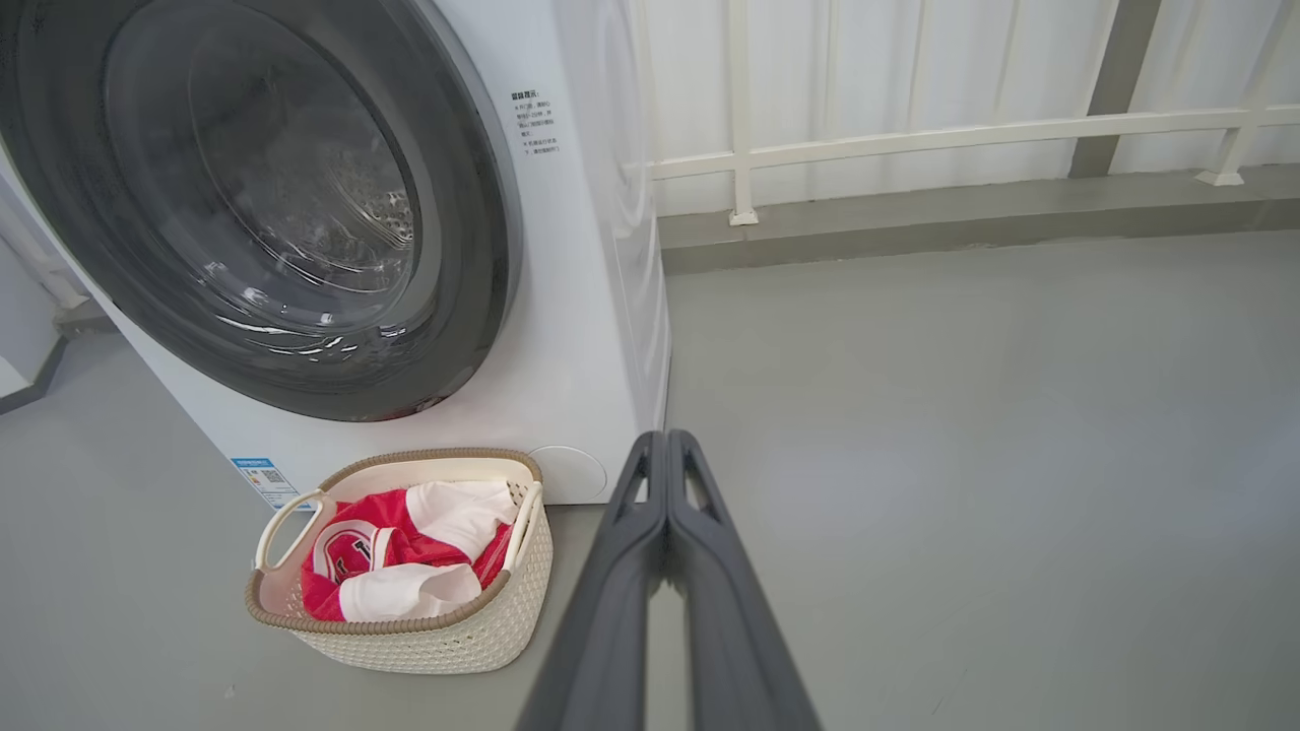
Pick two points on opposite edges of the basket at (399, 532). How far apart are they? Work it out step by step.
Actual span ~ 25.9 cm
Edges: (399, 453), (399, 671)
Apparent span = 671 - 453 = 218 px
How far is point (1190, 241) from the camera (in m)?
1.081
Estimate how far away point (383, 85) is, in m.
0.366
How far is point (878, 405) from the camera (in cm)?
81.0
